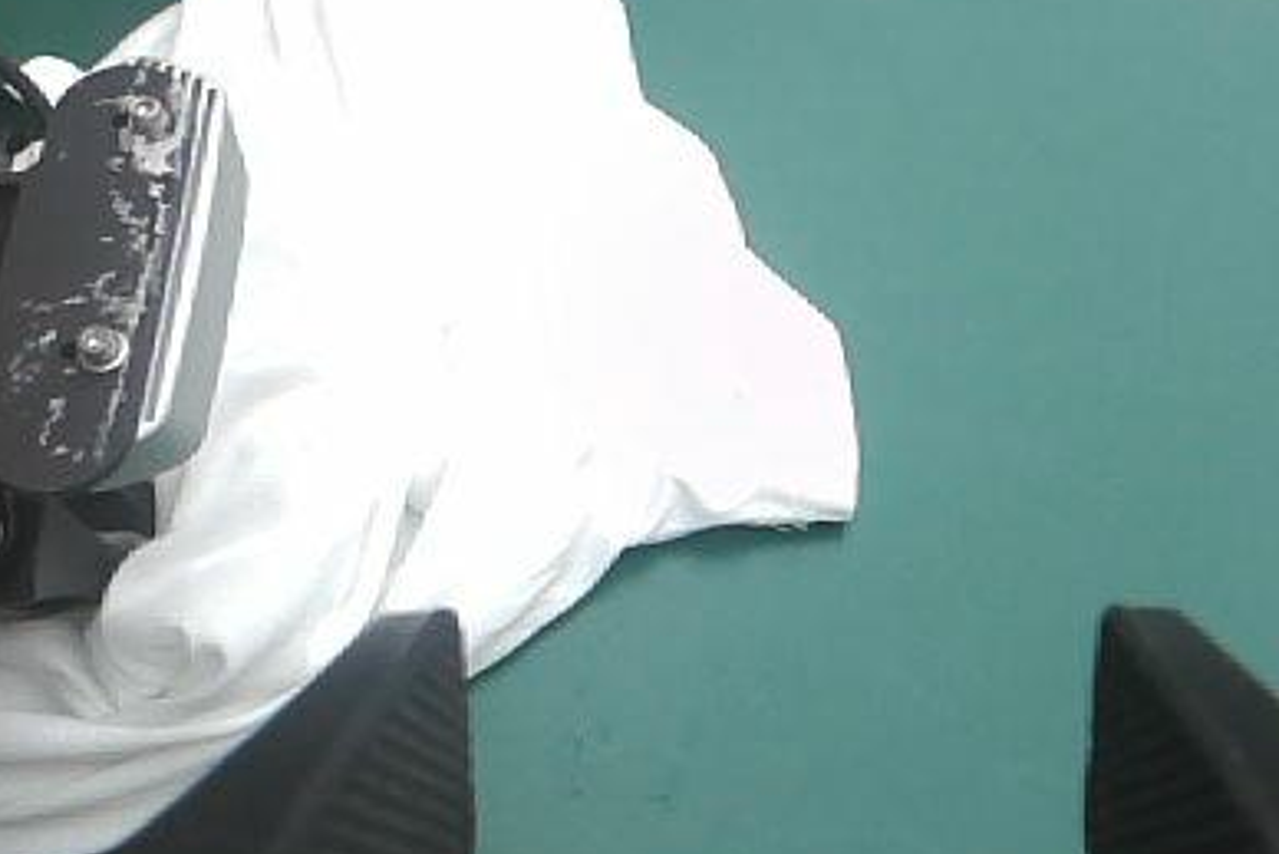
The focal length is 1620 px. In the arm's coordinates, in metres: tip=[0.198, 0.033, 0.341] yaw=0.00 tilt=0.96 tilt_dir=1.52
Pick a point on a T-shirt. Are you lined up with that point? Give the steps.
T-shirt: at (459, 209)
Going straight down, the gripper lands: below the image
Error right in the image ≈ -0.064 m
Error up in the image ≈ 0.236 m
Image right, in the arm's axes = (cos(yaw), sin(yaw)) = (cos(0.00), sin(0.00)) = (1.000, 0.000)
Image up, in the arm's axes = (-sin(yaw), cos(yaw)) = (0.000, 1.000)
Move = error right * image right + error up * image up = -0.064 * (1.000, 0.000) + 0.236 * (0.000, 1.000) = (-0.064, 0.236) m
Goal = tip + move = (0.198, 0.033) + (-0.064, 0.236) = (0.134, 0.269) m
Length of the move = sqrt((-0.064)^2 + 0.236^2) = 0.245 m
Lined up (within 0.02 m)? 0.245 >= 0.02, so no
